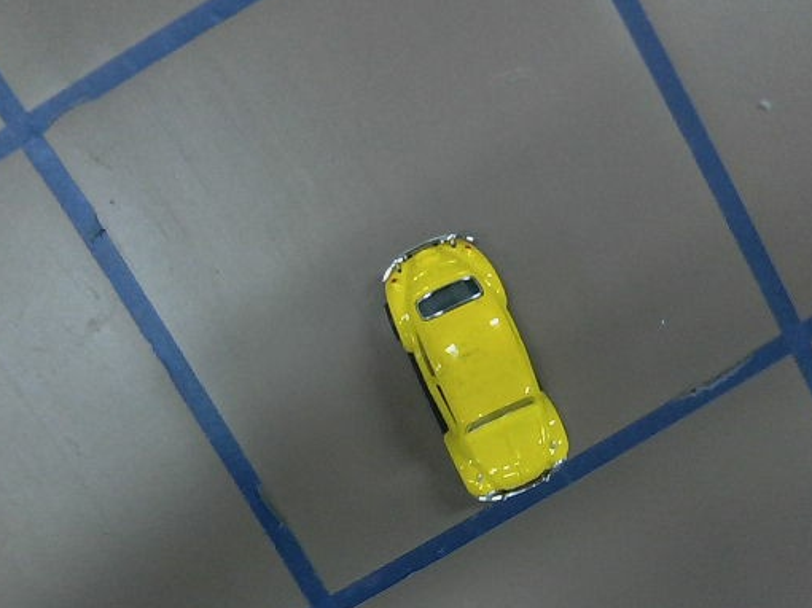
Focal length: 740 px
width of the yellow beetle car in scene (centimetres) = 4.4
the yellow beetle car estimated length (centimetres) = 11.0
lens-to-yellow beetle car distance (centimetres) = 29.5
